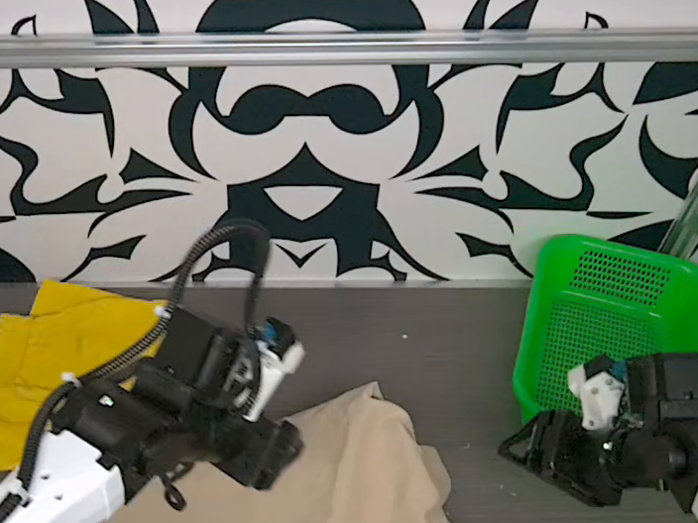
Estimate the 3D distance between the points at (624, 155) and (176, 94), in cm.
65.9
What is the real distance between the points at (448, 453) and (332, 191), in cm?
43.8
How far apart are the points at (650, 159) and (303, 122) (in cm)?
52.6
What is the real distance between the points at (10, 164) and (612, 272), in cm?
94.7
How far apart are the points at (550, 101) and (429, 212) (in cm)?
23.4
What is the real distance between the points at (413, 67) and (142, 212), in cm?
45.4
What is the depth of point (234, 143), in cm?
109.3
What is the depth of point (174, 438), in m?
0.565
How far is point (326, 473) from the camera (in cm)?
91.0
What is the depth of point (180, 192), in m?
1.159
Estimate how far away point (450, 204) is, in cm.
118.4
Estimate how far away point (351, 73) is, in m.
1.010
